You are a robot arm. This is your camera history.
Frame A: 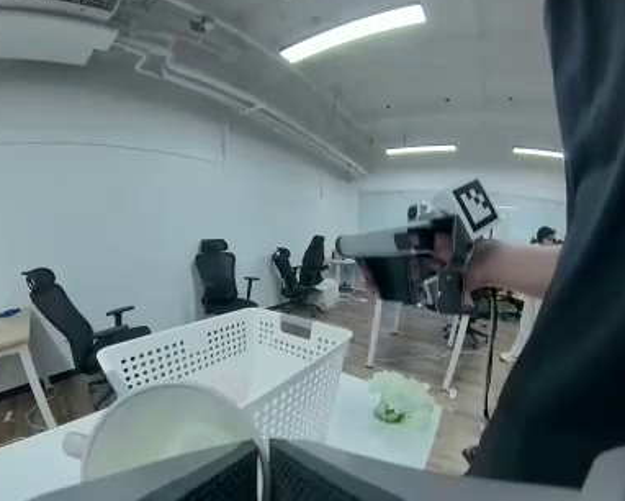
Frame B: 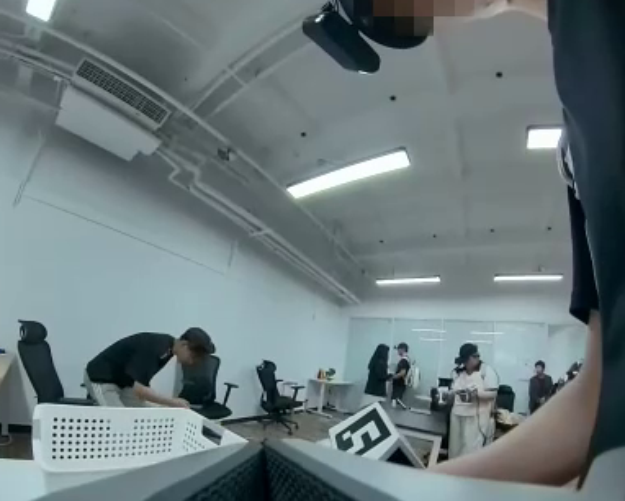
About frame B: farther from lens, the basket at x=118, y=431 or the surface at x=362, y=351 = The surface at x=362, y=351
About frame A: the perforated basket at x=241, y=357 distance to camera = 50 centimeters
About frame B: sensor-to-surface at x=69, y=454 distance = 22 centimeters
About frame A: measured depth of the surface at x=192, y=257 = 266 centimeters
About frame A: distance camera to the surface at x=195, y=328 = 41 centimeters
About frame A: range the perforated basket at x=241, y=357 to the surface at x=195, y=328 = 15 centimeters
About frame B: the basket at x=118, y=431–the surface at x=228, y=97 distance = 279 centimeters
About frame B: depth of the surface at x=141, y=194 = 243 centimeters
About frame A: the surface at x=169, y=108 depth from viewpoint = 241 centimeters
